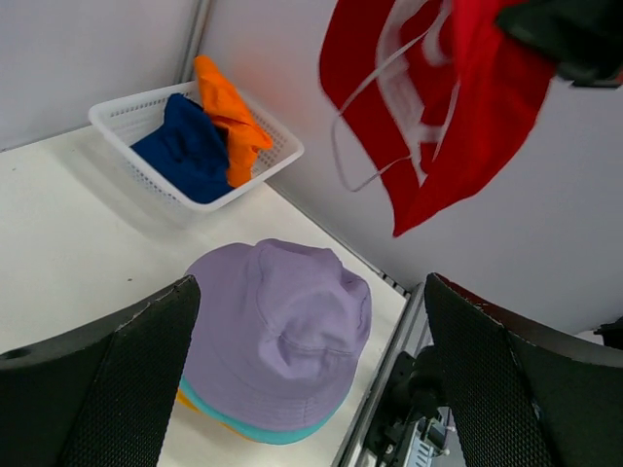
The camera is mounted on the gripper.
How far is it from the spot at (105,449) over to the basket @ (117,115)? Answer in a sentence.
As the crow flies, the spot at (105,449) to the basket @ (117,115) is 693mm.
Nearer to camera: the basket @ (117,115), or the spot at (64,360)? Answer in a sentence.
Comparing how far the basket @ (117,115) and the spot at (64,360) are from the camera, the nearer is the spot at (64,360).
depth of the spot at (238,414)
Answer in a sentence.
The camera sees the spot at (238,414) at a depth of 399mm.
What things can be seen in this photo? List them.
White basket, blue and orange cloths, purple hat, red cloth, white table, black gripper fingers
Tell me how far it is between the spot at (605,204) and the spot at (238,414). Answer in a sentence.
distance from the spot at (605,204) to the spot at (238,414) is roughly 663mm
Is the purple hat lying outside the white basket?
Yes, the purple hat is on the table outside the basket.
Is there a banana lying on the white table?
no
